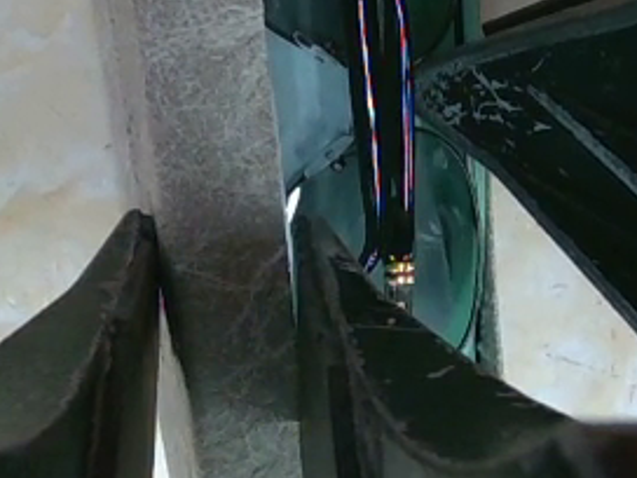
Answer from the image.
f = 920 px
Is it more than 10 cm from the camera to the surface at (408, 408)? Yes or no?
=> No
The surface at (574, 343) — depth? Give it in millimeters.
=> Roughly 259 mm
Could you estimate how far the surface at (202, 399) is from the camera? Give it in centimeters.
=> Roughly 13.3 cm
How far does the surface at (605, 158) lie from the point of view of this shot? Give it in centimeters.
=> Roughly 16.5 cm
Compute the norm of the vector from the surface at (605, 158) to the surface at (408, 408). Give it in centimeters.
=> Roughly 10.1 cm
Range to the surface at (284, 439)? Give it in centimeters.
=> Roughly 13.9 cm
